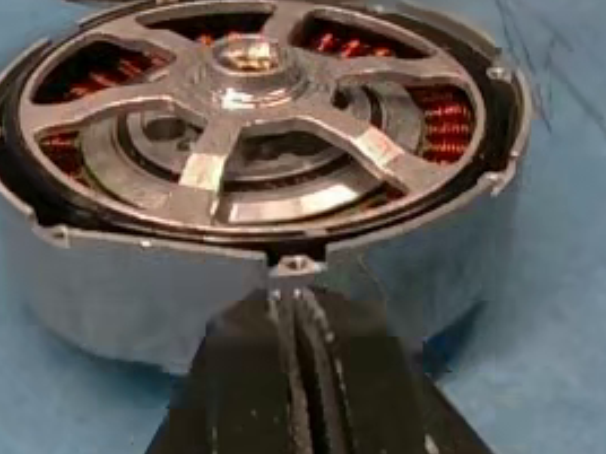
deeper object, the spoked rotor seen at column 256, row 105 vs the motor housing seen at column 252, row 242: The spoked rotor.
deeper object, the spot at column 369, row 147 vs the spot at column 204, row 434: The spot at column 369, row 147.
deeper object, the spot at column 200, row 193 vs the spot at column 566, row 229: The spot at column 566, row 229.
deeper object, the spot at column 249, row 324 vs the spot at column 136, row 367: The spot at column 136, row 367.
the spot at column 297, row 95 distance to camera: 14.1 cm.
measured distance the spoked rotor seen at column 256, row 105 to the motor housing seen at column 252, row 242: 3.1 cm.
